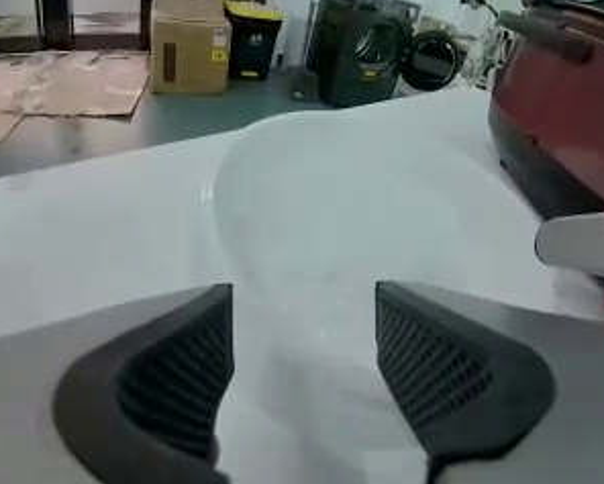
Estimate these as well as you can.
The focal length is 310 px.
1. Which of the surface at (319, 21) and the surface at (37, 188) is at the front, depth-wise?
the surface at (37, 188)
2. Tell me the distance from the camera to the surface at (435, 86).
about 1.95 metres
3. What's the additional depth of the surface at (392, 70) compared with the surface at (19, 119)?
about 0.75 metres
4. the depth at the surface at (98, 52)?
about 1.82 metres
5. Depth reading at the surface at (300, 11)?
about 2.01 metres
